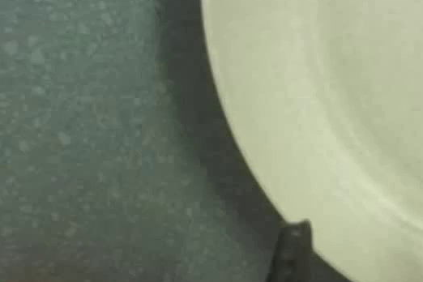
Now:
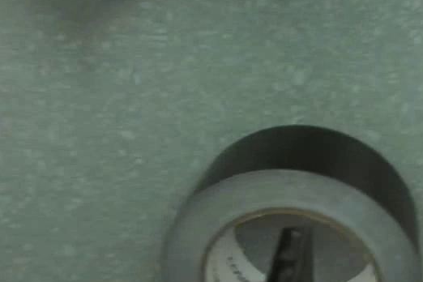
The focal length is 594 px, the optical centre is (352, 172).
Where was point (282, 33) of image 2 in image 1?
out of view
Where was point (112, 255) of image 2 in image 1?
out of view
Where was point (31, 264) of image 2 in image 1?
out of view
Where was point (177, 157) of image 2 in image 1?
out of view
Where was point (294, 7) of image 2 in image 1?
out of view
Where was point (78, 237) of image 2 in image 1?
out of view
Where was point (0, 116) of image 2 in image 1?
out of view
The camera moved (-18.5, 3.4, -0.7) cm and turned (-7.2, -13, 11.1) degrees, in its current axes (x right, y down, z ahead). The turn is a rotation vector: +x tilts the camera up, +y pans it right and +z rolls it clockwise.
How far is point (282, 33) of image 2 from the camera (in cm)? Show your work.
Same point in image 1: out of view, so can't triangulate
Depth by eye ≈ 26.7 cm
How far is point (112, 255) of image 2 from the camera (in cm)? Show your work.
Same point in image 1: out of view, so can't triangulate
Depth by eye ≈ 32.6 cm
